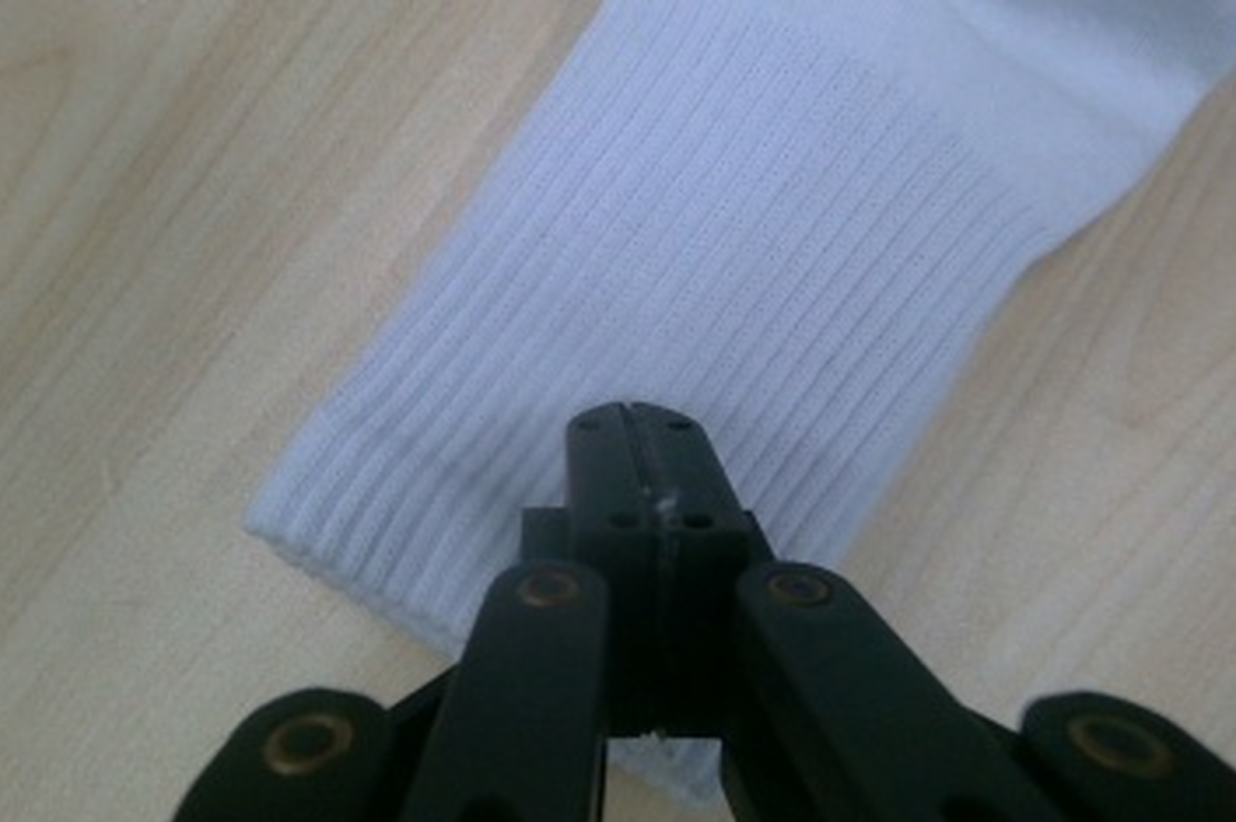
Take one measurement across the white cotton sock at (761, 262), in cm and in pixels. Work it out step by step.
Actual size ≈ 7.7 cm
Edge pixels: (548, 92), (933, 400)
Apparent size = sqrt((933 - 548)^2 + (400 - 92)^2) = 493 px
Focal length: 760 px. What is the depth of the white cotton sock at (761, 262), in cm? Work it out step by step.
Depth = focal length * actual size / apparent size = 760 * 7.7 / 493 = 11.9 cm
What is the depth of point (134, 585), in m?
0.114
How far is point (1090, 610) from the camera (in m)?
0.118
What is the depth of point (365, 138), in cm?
11.8
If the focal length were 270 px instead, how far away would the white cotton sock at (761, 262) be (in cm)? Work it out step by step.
Depth = focal length * actual size / apparent size = 270 * 7.7 / 493 = 4.2 cm
